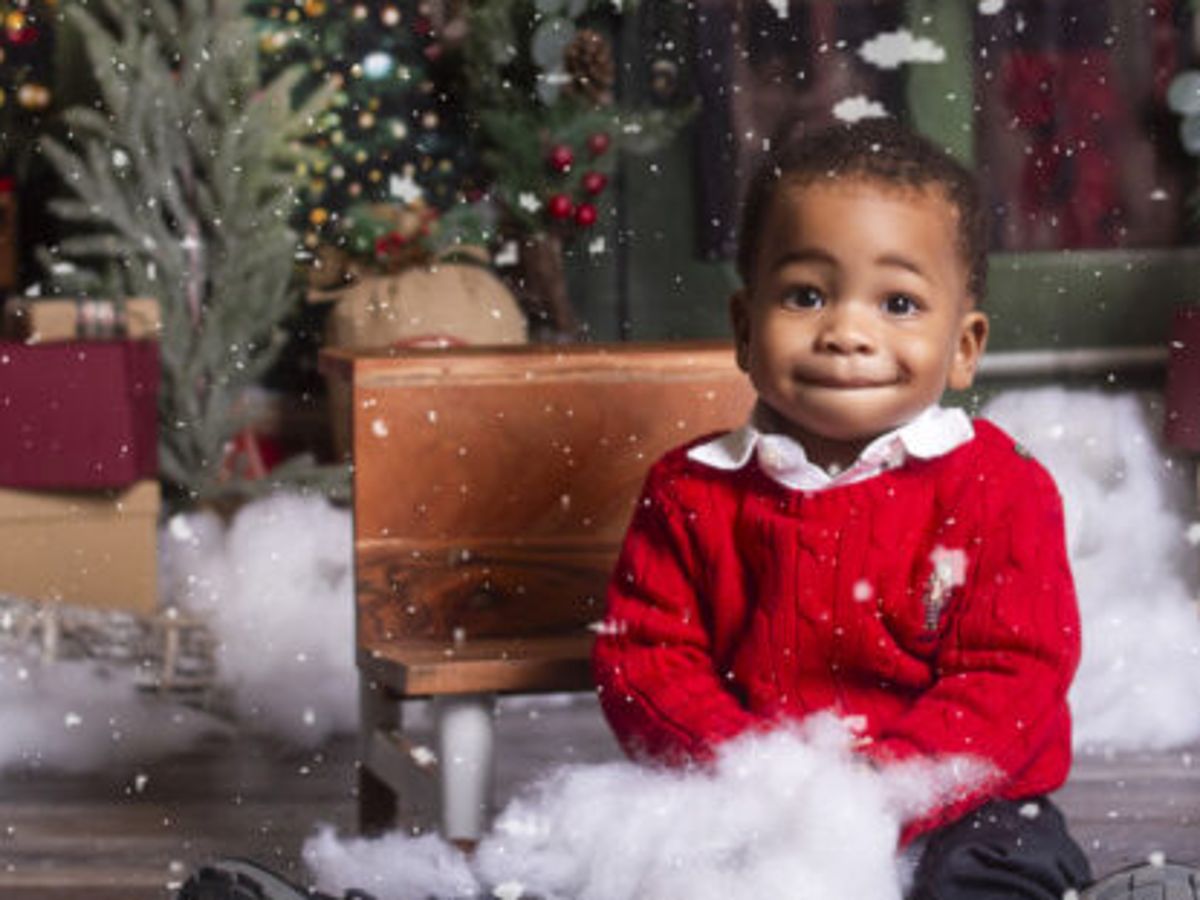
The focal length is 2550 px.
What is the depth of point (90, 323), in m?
4.71
